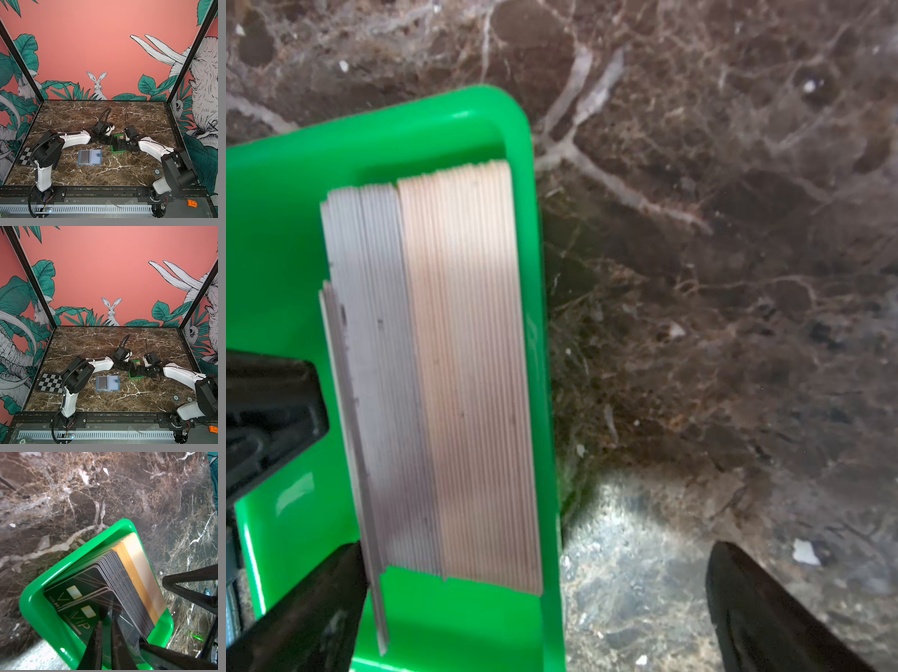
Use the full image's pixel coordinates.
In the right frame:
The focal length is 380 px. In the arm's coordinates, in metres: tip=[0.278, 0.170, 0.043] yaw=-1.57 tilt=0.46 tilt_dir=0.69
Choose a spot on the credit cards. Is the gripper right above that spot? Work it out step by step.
Credit cards: pixel (442, 361)
Spot straight below the gripper: (559, 500)
Offset right in the picture ≈ -0.017 m
Offset up in the picture ≈ 0.049 m
Picture right, in the arm's axes = (cos(yaw), sin(yaw)) = (cos(-1.57), sin(-1.57)) = (0.001, -1.000)
Picture up, in the arm's axes = (-sin(yaw), cos(yaw)) = (1.000, 0.001)
Move = offset right * picture right + offset up * picture up = -0.017 * (0.001, -1.000) + 0.049 * (1.000, 0.001) = (0.049, 0.017) m
New position = tip + move = (0.278, 0.170) + (0.049, 0.017) = (0.327, 0.187) m
Distance to move = sqrt(0.049^2 + 0.017^2) = 0.052 m
Lined up (within 0.02 m)? 0.052 >= 0.02, so no
